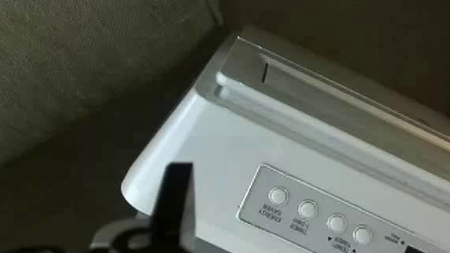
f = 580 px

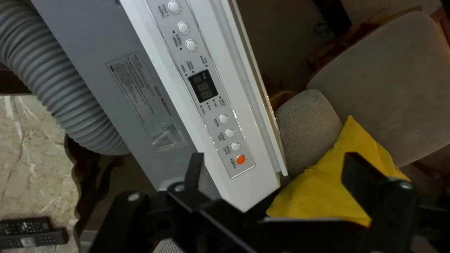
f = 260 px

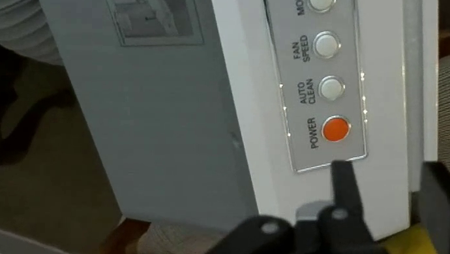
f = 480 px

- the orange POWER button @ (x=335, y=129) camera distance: 27.4 centimetres
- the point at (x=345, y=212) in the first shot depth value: 45.0 centimetres
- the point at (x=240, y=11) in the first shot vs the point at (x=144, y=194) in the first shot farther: The point at (x=240, y=11) in the first shot
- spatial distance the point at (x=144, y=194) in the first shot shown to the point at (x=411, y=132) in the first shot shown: 27.7 centimetres
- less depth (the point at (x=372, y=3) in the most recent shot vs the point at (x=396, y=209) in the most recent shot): The point at (x=372, y=3) in the most recent shot
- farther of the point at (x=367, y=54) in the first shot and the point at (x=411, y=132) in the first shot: The point at (x=367, y=54) in the first shot
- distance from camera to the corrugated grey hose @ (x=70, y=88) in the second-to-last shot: 52.2 centimetres
